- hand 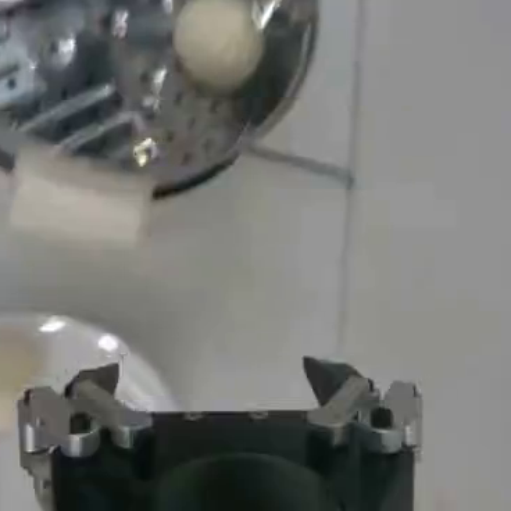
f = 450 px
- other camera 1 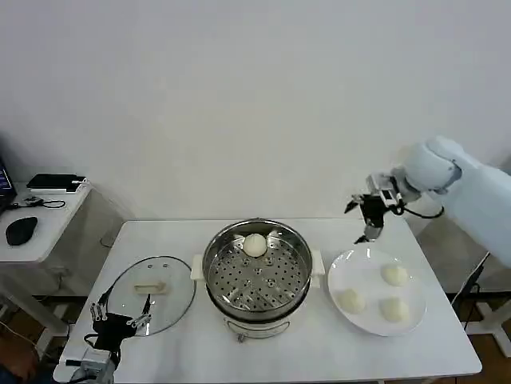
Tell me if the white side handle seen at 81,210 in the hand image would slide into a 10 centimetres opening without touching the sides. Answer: Yes
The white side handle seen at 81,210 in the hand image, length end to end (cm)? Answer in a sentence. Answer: The length of the white side handle seen at 81,210 in the hand image is about 8.3 centimetres.
